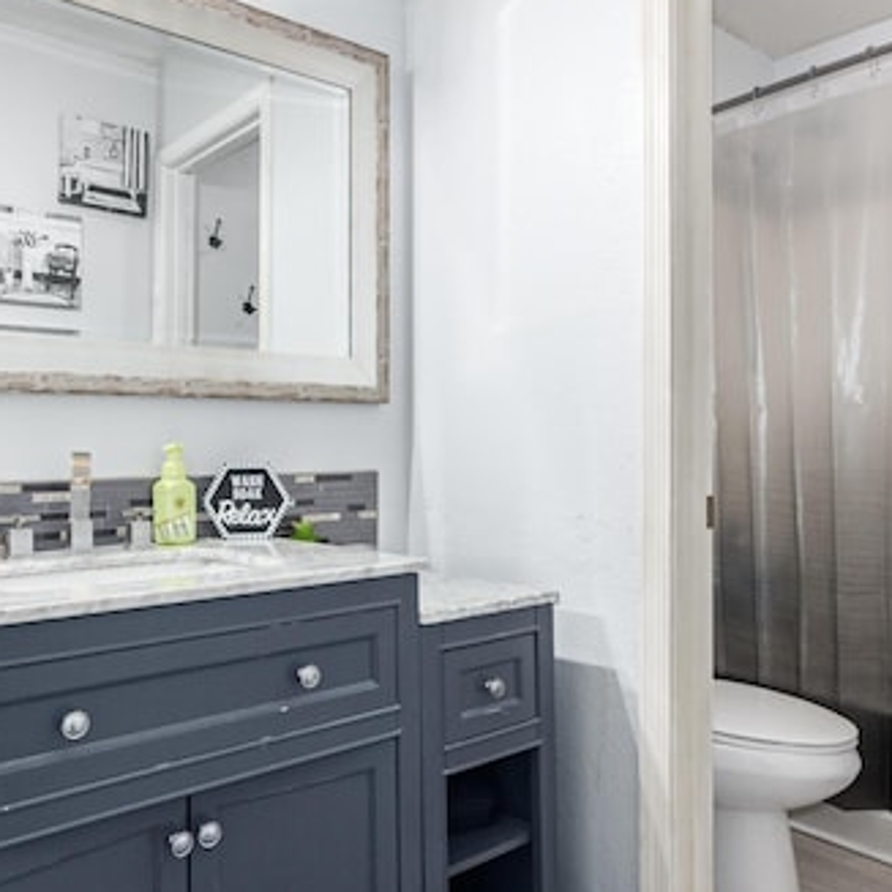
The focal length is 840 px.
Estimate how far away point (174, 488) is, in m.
1.549
